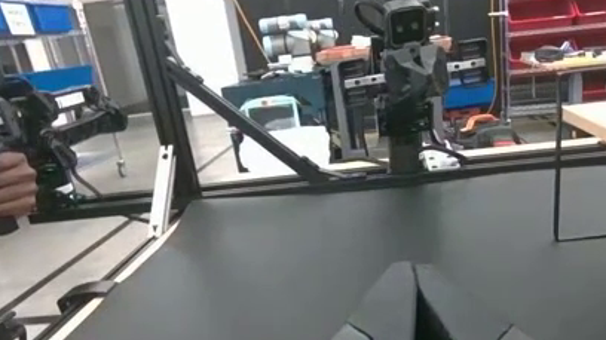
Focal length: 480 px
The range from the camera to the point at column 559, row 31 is 11.8 feet.
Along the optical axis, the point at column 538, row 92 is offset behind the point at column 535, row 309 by 11.8 feet.
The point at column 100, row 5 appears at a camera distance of 16.4 feet.
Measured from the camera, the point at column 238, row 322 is 1.5 feet away.
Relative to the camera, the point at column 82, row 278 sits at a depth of 9.2 feet.
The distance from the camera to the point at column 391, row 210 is 2.1 feet.
